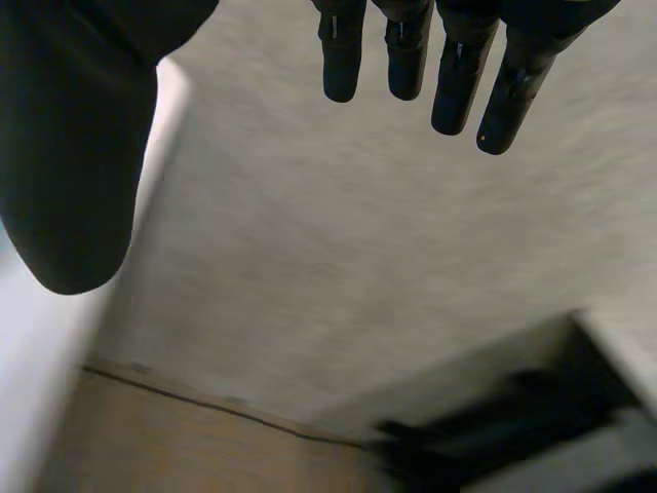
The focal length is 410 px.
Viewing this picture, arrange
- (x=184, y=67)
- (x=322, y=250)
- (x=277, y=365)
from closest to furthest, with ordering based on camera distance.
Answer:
1. (x=184, y=67)
2. (x=322, y=250)
3. (x=277, y=365)

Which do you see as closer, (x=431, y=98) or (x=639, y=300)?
(x=431, y=98)

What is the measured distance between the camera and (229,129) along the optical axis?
599 mm

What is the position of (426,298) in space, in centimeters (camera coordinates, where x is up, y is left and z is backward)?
(-12.1, -22.4, -89.2)

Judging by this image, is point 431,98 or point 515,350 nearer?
point 431,98

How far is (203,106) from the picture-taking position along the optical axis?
57.2 cm

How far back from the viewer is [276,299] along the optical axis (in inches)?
32.74

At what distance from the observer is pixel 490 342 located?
1029mm

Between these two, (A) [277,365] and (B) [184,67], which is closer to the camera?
(B) [184,67]

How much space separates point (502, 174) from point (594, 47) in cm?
22.2

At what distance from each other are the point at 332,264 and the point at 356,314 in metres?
0.17

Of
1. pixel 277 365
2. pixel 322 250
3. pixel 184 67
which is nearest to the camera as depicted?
pixel 184 67

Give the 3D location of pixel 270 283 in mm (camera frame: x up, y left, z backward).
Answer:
(-81, 108, -802)

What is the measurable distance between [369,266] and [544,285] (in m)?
0.43

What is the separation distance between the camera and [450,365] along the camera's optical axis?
107.3 cm

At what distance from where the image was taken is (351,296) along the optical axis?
2.810ft

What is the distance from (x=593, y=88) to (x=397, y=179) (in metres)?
0.33

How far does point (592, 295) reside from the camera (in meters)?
0.96

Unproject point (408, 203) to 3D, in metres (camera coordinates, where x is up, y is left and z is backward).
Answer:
(0.070, -0.149, -0.725)

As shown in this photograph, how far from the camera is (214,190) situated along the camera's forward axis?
2.156 feet

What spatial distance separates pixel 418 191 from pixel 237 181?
1.016ft

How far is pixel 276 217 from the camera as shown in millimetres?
706

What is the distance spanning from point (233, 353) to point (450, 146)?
25.25 inches
